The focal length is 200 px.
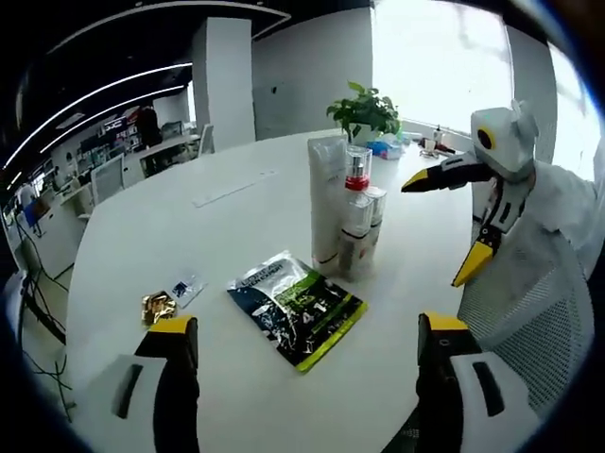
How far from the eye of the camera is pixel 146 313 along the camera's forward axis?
20.6cm

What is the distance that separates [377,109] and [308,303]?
0.971 meters

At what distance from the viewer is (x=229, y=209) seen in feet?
1.462

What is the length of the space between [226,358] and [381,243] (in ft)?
0.990

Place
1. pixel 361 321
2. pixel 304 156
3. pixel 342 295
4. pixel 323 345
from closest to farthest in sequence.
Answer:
pixel 323 345 < pixel 361 321 < pixel 342 295 < pixel 304 156

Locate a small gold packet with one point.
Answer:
(157, 307)

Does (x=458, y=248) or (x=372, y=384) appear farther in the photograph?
(x=458, y=248)

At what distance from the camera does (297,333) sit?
0.205 m

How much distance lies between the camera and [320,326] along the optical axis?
0.214 meters

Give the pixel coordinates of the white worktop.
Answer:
(142, 236)

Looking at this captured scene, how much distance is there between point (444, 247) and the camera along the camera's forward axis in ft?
1.045

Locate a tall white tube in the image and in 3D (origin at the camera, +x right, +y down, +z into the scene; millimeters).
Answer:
[327, 198], at (23, -29, 211)

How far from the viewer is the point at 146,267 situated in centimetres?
28.4

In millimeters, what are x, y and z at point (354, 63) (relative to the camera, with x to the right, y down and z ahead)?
(633, -2108, 1904)

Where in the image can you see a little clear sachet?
[186, 287]

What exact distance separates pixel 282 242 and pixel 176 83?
597.0 cm

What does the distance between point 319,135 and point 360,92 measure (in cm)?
44.6

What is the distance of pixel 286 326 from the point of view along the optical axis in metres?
0.214

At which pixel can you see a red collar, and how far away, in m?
[356, 176], 0.242 m

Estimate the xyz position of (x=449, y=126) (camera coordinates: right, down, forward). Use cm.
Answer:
(161.3, -111.6, 161.5)

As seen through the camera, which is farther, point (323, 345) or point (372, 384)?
point (323, 345)

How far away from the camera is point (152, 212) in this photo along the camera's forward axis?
45.4cm
